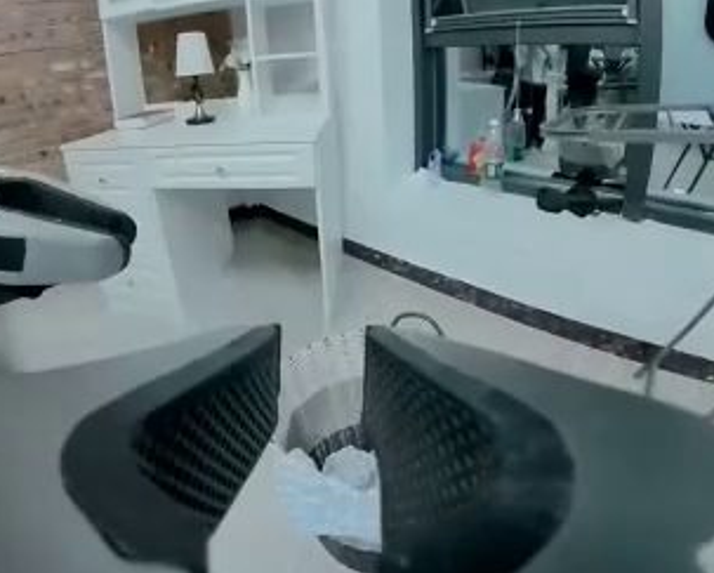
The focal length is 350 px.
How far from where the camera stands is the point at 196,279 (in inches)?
58.38

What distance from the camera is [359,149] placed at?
4.855 ft

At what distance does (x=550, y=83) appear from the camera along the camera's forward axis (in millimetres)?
1201

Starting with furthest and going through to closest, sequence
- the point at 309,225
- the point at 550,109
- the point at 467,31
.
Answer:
1. the point at 309,225
2. the point at 550,109
3. the point at 467,31

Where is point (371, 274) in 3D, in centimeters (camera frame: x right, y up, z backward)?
(6.5, 5.2, -170.0)

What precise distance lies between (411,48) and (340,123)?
0.466 metres

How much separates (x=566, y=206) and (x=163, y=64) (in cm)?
197.5

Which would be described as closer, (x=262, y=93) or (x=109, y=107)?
(x=262, y=93)

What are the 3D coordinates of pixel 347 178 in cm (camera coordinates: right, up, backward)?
(-4.0, 49.4, -160.7)

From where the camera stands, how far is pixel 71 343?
1.260 m

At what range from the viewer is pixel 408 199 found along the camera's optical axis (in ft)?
4.937

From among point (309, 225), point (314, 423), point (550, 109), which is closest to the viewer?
point (314, 423)

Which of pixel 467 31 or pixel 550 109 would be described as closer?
pixel 467 31

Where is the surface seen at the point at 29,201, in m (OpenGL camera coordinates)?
(-0.205, 0.035, -0.170)

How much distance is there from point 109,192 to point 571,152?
1833mm

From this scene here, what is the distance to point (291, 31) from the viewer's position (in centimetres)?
122.2

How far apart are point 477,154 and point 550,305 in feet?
2.204

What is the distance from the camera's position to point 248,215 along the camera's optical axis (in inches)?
86.93

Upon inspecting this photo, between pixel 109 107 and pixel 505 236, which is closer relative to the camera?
pixel 505 236

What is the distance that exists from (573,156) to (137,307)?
1939mm

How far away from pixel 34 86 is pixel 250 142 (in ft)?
4.090

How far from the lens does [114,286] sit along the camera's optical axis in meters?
1.367

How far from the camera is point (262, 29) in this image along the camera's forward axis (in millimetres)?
1129
